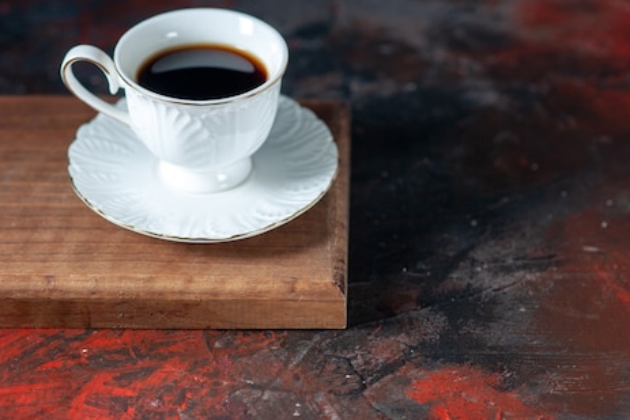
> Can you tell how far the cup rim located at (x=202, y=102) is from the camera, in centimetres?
approximately 75.9 cm
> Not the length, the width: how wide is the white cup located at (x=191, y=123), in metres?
approximately 0.087 m
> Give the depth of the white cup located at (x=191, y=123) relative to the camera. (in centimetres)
approximately 76.8 cm
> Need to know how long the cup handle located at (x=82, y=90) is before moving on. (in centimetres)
approximately 4.6 cm
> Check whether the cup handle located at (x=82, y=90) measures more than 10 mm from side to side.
yes
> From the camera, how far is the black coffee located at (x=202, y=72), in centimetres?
approximately 80.4 cm
